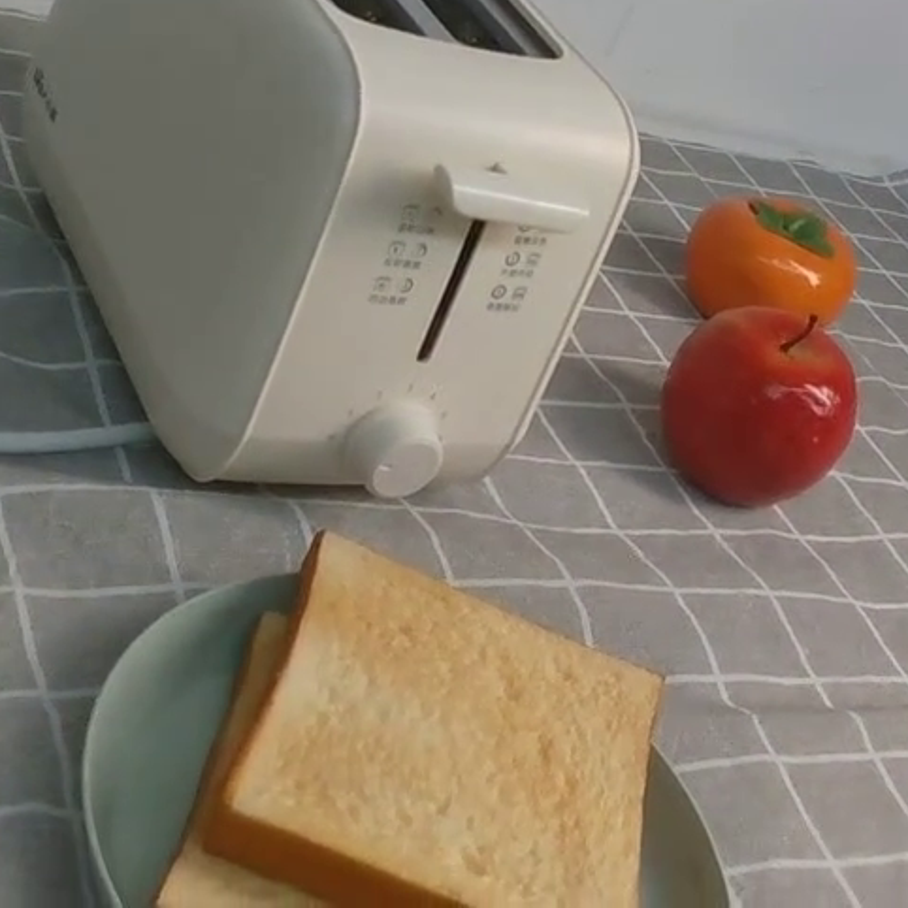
The apple — how wide is it in reality? Report lengths in inches. 3.0 inches
Give me the range from the camera to the toaster. Report lengths in inches. 18.4 inches
What's the length of the vector from the plate near [168, 684] to the toaster near [328, 138]? Report lengths in inches. 5.9 inches
